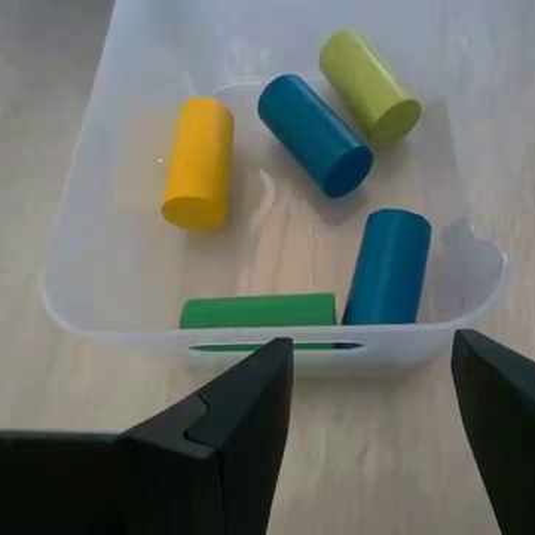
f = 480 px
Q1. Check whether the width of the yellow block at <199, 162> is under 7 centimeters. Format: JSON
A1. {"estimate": true}

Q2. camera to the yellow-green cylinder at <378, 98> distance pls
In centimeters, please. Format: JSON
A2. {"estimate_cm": 22.7}

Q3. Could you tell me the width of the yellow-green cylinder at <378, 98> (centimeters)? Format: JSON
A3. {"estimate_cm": 2.6}

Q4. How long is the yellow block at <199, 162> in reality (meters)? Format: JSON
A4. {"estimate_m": 0.067}

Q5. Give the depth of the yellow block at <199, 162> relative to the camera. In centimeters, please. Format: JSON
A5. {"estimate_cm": 22.0}

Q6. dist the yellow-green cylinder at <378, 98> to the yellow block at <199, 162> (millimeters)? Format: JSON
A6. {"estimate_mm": 89}

